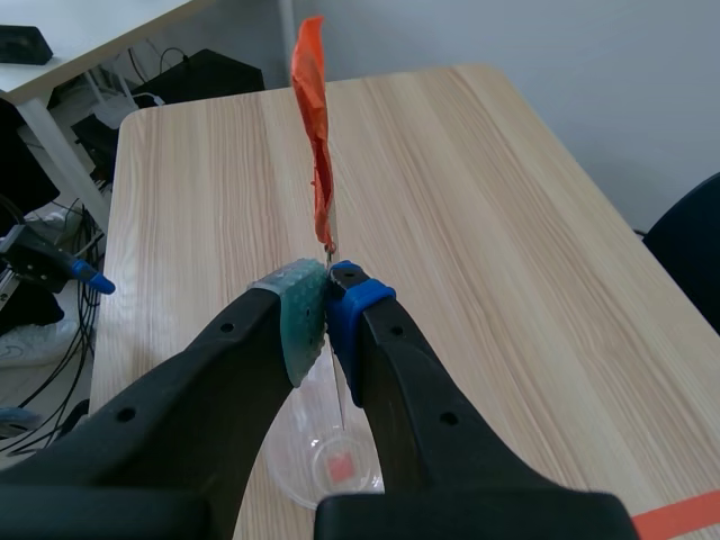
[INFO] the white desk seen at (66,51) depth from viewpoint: 767 mm
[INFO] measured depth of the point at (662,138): 843 mm
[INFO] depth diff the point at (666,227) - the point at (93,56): -208 mm
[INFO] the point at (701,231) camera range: 528 mm
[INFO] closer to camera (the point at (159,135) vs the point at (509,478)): the point at (509,478)
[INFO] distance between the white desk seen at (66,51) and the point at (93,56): 44 mm
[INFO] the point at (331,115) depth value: 651 mm
